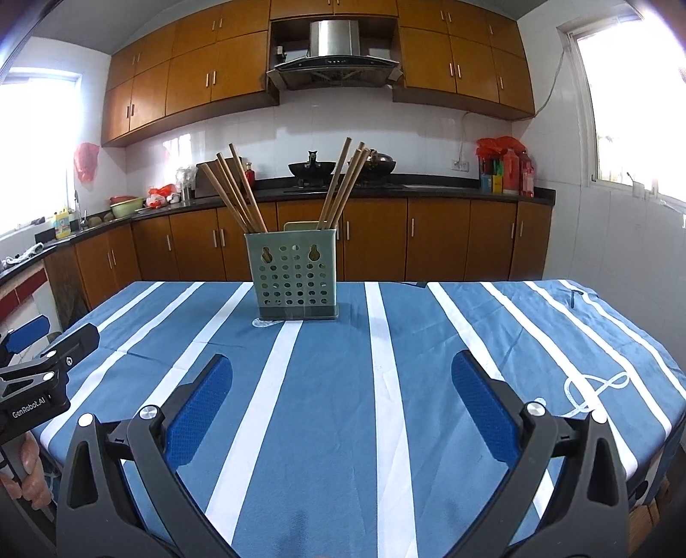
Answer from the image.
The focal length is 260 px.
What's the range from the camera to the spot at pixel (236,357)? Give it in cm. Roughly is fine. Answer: 32 centimeters.
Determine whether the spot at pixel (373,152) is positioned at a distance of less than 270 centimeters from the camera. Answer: Yes.
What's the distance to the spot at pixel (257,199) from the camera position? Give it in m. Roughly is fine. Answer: 1.44 meters.
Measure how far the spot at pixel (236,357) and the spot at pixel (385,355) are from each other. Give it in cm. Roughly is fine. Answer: 20 centimeters.
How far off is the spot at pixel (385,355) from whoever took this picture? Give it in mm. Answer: 328 millimeters.
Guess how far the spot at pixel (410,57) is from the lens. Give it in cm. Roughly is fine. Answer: 129 centimeters.
